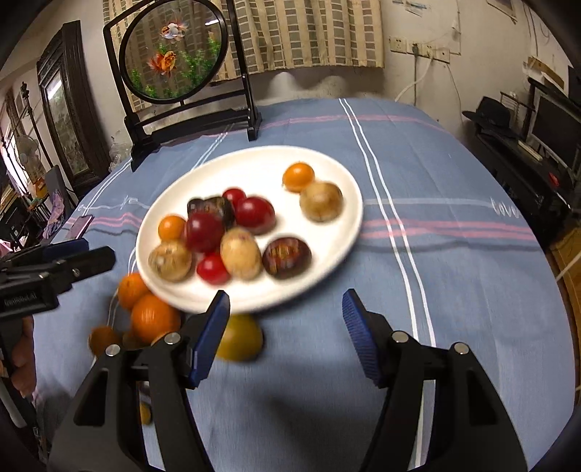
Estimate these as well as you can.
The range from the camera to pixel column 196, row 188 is 30.0 centimeters.
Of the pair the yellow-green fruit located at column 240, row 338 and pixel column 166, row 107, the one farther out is pixel column 166, row 107.
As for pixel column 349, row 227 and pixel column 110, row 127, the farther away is pixel column 110, row 127.
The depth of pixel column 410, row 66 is 72.0 centimeters.
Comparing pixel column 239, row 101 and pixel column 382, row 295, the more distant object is pixel column 239, row 101.
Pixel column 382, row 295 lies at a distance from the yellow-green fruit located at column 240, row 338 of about 11.4 centimeters.
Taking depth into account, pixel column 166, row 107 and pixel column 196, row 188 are 115.1 centimeters apart.
